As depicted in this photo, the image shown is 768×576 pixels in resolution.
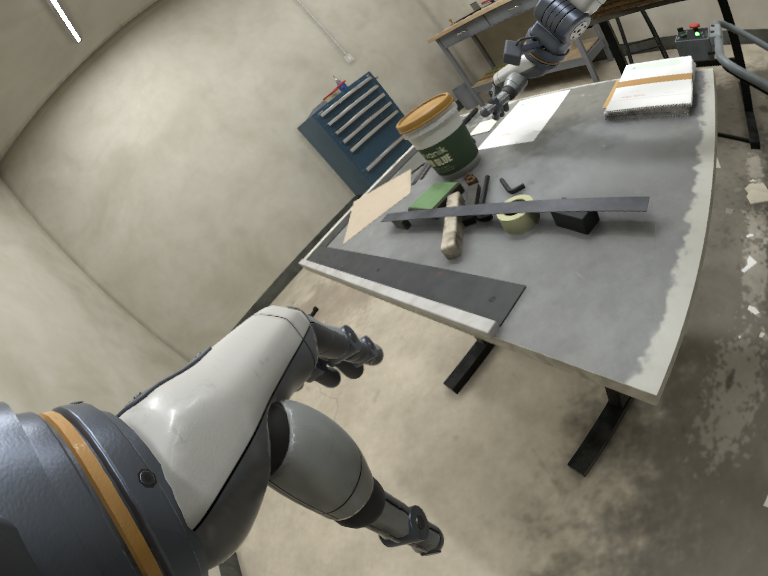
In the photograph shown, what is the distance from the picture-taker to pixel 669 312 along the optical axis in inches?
8.52

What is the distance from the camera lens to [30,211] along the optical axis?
5.887 ft

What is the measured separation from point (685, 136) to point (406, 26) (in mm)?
3818

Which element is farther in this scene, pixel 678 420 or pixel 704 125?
pixel 678 420

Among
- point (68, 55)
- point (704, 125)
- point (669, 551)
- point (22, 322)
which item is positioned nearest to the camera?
point (704, 125)

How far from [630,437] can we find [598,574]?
360 millimetres

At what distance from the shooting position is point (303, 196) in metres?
3.00

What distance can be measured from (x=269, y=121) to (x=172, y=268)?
1.52 meters

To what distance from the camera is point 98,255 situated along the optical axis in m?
2.21

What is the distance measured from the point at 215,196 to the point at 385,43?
230.4cm

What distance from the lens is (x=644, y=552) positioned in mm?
462

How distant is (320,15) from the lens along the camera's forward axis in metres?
2.62

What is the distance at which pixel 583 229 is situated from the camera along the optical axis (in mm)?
330

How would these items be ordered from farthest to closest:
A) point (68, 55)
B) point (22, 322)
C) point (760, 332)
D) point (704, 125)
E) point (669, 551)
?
point (68, 55) → point (22, 322) → point (760, 332) → point (669, 551) → point (704, 125)

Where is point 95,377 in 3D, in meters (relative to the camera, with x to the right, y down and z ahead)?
(-1.605, 0.498, 1.424)

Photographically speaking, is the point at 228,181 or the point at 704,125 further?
the point at 228,181

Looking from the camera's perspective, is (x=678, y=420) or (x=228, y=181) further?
(x=228, y=181)

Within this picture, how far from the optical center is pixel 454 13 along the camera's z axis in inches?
115.18

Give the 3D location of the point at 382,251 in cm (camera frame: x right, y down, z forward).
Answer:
(-0.3, -6.5, 62.0)

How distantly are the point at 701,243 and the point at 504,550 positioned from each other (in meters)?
0.86

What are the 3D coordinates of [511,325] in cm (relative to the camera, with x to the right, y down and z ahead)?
(12.6, 3.7, 32.6)

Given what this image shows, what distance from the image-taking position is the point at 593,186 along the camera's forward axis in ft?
1.22

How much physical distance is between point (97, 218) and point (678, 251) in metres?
3.30
